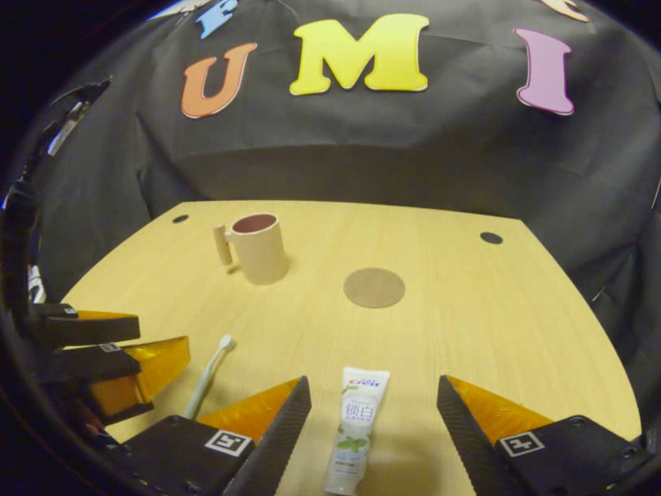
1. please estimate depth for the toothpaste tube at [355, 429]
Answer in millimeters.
The toothpaste tube at [355, 429] sits about 157 mm away.
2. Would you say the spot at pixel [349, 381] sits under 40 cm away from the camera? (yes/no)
Yes.
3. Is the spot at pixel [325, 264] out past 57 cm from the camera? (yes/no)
No.
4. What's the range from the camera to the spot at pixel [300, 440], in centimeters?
That's 17.0 cm.
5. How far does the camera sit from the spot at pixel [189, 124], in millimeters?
That's 659 mm.
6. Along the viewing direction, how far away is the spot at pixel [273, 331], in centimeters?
Maybe 29.3 cm.
